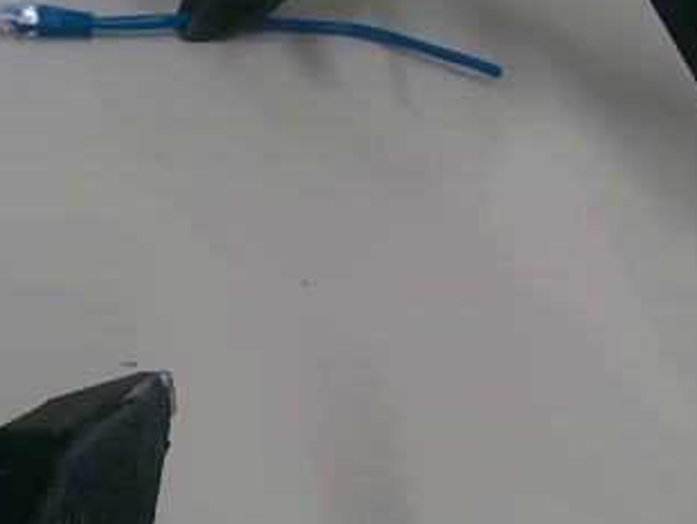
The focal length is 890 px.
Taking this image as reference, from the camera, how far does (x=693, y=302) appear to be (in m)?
0.288

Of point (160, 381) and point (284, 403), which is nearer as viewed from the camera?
point (160, 381)

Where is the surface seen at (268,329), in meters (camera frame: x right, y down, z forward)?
(-0.021, 0.018, 0.239)

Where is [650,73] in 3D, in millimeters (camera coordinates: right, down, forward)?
(143, -90, 417)

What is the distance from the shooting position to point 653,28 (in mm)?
466

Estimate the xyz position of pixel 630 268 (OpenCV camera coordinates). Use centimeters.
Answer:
(9.6, 0.2, 29.5)

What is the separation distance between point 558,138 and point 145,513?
0.289m

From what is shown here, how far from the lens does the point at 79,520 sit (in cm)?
7.5

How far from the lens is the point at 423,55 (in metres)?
0.378

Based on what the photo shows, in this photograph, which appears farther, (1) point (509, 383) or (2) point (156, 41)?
(2) point (156, 41)

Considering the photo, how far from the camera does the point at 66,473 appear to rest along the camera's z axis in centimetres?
7.3

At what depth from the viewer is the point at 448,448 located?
0.221 m

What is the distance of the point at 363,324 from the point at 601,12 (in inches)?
11.38

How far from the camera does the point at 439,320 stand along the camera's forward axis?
0.257 meters

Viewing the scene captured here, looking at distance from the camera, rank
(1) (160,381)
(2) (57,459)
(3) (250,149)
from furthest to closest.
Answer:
(3) (250,149) > (1) (160,381) > (2) (57,459)

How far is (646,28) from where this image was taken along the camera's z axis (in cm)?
46.4

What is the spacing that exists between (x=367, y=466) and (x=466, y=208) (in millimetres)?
119

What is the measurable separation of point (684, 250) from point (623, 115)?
90 millimetres

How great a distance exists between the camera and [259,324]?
240 millimetres

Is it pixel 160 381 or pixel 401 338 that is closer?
pixel 160 381

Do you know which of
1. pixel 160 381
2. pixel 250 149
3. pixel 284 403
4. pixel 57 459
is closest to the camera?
pixel 57 459

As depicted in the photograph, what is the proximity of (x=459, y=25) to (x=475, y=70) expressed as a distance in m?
0.039

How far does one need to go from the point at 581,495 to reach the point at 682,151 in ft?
0.656
